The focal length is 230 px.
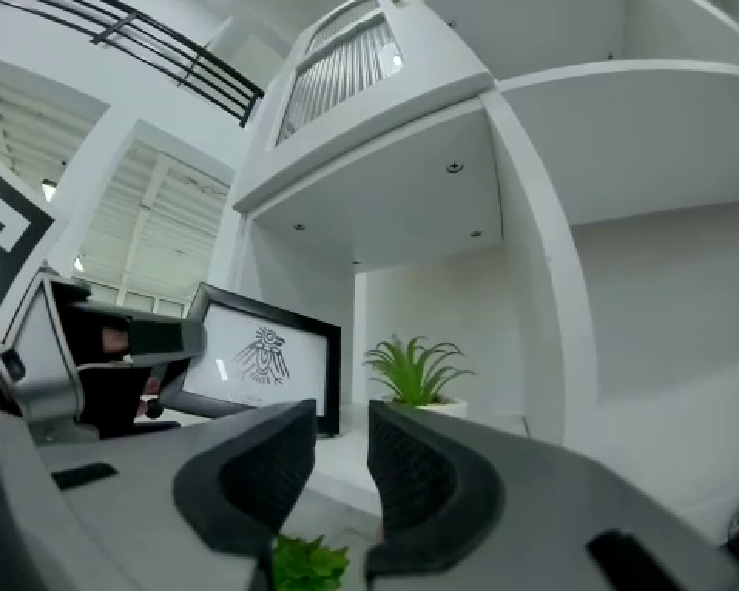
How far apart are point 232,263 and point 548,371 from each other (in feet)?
1.00

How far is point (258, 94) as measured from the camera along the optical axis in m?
1.86

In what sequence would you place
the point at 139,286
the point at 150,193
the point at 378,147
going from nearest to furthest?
the point at 378,147 < the point at 150,193 < the point at 139,286

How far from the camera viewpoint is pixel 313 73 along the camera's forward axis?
0.27m

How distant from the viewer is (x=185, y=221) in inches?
87.75

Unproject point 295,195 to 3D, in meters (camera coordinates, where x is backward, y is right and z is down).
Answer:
(-0.215, -0.073, -0.102)

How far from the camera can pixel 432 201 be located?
22.8cm

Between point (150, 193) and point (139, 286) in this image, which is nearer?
point (150, 193)

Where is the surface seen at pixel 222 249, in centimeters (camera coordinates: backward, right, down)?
(-117.6, -84.6, -26.9)

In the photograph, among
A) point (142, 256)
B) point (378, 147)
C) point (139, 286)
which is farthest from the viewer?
point (139, 286)

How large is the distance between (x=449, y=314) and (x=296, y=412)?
0.36 meters

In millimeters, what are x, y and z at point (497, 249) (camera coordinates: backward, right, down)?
(-373, 219, -77)

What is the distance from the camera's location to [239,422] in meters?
0.07

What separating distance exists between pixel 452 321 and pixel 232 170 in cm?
184.5

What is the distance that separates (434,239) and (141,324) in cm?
31.2

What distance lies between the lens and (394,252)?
13.36 inches

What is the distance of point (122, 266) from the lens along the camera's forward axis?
110.25 inches

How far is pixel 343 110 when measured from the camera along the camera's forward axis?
180mm

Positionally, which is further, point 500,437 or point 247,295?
point 247,295

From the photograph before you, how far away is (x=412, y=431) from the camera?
0.08 m

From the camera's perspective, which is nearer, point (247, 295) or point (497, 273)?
point (247, 295)

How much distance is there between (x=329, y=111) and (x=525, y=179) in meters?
0.19

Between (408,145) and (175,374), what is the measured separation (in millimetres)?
252
